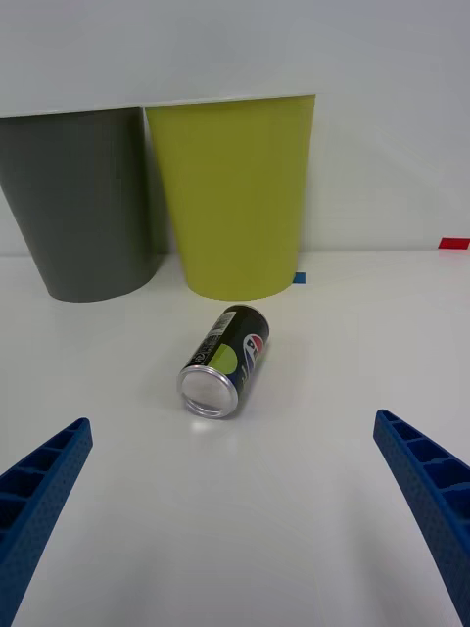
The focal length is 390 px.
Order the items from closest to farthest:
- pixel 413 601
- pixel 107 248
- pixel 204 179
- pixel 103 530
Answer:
pixel 413 601, pixel 103 530, pixel 204 179, pixel 107 248

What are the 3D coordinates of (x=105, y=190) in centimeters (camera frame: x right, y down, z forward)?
(-14.9, -14.9, 45.5)

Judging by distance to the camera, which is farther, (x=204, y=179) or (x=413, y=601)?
(x=204, y=179)

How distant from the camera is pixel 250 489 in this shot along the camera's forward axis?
26.0cm

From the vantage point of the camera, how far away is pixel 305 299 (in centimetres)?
49.2

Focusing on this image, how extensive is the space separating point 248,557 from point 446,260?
526 millimetres

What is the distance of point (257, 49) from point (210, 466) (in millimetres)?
507

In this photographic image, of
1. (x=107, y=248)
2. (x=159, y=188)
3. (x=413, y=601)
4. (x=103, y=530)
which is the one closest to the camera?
(x=413, y=601)

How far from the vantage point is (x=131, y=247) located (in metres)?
0.519

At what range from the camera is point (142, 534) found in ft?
0.775

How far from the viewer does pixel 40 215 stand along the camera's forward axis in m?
0.451

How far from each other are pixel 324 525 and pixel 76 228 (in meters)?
0.410

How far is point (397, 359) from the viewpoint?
1.230 feet

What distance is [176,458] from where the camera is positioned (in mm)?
286

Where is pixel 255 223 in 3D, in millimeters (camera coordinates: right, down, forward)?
(28, -106, 442)

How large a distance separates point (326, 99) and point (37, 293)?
19.15 inches

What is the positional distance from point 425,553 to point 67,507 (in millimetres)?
224

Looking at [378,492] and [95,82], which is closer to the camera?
[378,492]

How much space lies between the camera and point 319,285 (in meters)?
0.524

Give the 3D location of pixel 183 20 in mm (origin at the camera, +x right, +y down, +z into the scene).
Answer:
(-61, -382, 489)

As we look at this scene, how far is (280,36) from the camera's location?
1.589ft

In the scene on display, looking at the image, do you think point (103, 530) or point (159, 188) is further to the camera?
point (159, 188)

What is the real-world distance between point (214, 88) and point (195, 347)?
364mm
